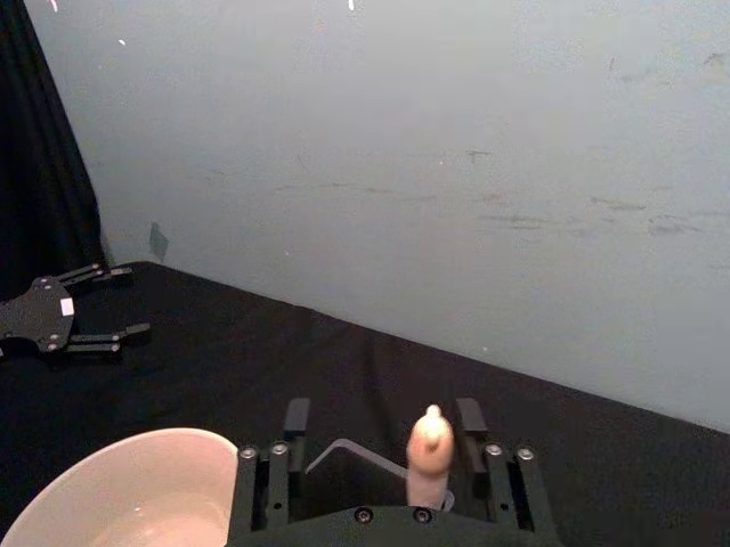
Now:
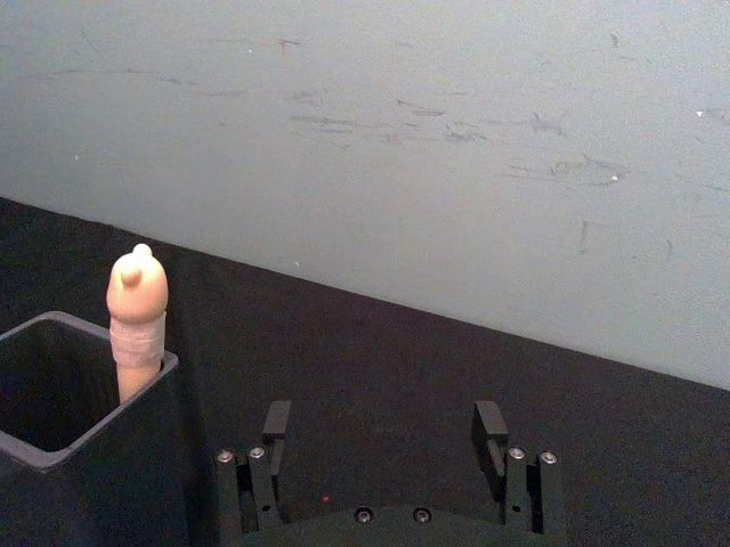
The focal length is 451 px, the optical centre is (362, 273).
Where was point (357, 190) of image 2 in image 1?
[549, 281]
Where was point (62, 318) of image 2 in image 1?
[352, 447]
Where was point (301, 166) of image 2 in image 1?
[490, 260]
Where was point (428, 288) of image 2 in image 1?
[631, 379]
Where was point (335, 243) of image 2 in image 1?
[526, 330]
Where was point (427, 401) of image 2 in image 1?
[651, 515]
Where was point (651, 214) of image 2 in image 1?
out of view
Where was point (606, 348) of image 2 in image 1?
out of view
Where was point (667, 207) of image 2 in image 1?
out of view
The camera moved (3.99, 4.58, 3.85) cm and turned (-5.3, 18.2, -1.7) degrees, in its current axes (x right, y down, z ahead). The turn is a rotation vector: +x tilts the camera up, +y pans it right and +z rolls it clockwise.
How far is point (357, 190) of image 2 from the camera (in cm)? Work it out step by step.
Match in image 1: (549, 281)
Lens distortion: small
Corrected for the turn = (549, 281) rotated by (5.3, -18.2, 1.7) degrees = (397, 243)
Parallax in y = 243 - 190 = 53 px
Pixels from centre = 243 - 273 = -30 px
Depth = (focal length × move down - pixels from centre × move ahead) / parallax = (451 × 4.58 - (-30) × 3.85) / 53 = (2065.58 - (-115.5)) / 53 = 2181.08 / 53 = 41.2 cm
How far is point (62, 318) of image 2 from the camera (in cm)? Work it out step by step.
Match in image 1: (352, 447)
Lens distortion: small
Corrected for the turn = (352, 447) rotated by (5.3, -18.2, 1.7) degrees = (200, 407)
Parallax in x = 200 - 62 = 138 px
Pixels from centre = 200 - 362 = -162 px
Depth = (focal length × move right - pixels from centre × move ahead) / parallax = (451 × 3.99 - (-162) × 3.85) / 138 = (1799.49 - (-623.7)) / 138 = 2423.19 / 138 = 17.6 cm
